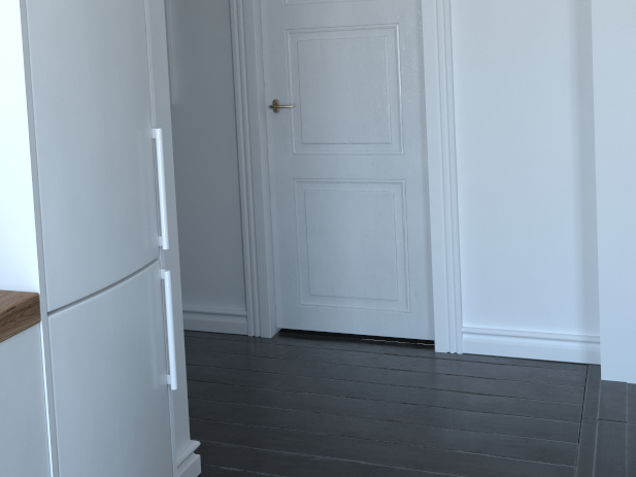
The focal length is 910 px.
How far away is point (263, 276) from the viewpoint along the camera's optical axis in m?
4.47

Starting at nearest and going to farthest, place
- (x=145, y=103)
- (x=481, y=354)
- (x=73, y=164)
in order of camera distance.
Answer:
(x=73, y=164) < (x=145, y=103) < (x=481, y=354)

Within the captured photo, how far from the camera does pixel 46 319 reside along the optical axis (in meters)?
2.21

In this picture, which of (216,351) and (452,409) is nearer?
(452,409)

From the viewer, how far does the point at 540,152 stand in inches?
156

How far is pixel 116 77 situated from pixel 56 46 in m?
0.28

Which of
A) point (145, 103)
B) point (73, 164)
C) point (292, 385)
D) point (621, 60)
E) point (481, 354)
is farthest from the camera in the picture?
point (481, 354)

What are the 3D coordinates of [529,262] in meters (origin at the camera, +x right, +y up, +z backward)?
(0.91, -0.09, -4.08)

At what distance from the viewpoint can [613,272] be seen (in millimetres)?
3779

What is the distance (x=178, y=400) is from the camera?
307cm

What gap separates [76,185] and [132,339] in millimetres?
515

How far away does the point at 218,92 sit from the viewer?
4.36 meters

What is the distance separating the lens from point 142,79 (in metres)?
2.58

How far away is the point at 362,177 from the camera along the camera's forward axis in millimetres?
4283

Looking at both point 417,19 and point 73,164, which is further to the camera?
point 417,19

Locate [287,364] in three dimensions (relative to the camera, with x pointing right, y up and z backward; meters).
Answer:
(-0.14, -0.55, -4.18)

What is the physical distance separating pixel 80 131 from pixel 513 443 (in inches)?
76.7

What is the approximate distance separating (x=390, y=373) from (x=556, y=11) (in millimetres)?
1686

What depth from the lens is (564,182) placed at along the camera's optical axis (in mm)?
3951

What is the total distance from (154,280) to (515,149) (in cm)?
192

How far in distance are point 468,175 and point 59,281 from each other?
228 centimetres

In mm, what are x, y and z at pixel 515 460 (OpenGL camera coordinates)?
(658, -730, -3251)

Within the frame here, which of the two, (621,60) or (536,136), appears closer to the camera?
(621,60)
